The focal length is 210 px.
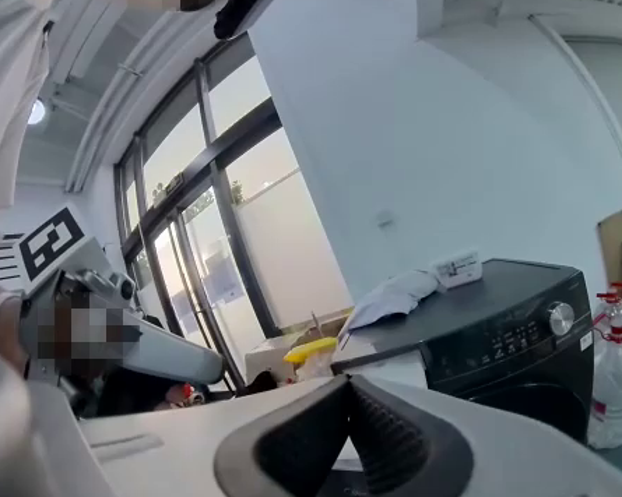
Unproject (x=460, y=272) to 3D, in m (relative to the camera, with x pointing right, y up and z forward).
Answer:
(0.435, -0.063, 0.523)

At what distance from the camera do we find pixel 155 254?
2.69m

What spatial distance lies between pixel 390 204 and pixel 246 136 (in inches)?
60.70

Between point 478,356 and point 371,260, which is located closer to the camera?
point 478,356

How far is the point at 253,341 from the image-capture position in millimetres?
1987

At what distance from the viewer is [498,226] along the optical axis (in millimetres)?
894

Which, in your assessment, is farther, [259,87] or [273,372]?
[259,87]

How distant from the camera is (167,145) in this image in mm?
2589

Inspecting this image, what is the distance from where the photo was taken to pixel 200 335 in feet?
7.58

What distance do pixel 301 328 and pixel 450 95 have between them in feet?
6.76

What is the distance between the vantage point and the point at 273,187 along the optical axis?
74.28 inches

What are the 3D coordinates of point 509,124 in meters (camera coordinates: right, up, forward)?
(1.115, 0.787, 0.849)

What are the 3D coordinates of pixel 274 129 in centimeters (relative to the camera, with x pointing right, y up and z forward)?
(-35.9, 111.3, 190.5)

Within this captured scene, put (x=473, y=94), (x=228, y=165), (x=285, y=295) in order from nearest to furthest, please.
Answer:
(x=473, y=94)
(x=285, y=295)
(x=228, y=165)

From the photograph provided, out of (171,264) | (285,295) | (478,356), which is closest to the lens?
(478,356)

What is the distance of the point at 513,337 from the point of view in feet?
0.83

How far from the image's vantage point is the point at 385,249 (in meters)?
1.17

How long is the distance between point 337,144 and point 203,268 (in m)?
1.84

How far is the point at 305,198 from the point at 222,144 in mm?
1079

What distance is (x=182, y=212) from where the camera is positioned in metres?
2.39

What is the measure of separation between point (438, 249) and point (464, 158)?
552mm

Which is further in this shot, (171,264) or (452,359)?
(171,264)

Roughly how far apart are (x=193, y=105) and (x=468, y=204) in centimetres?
317.6
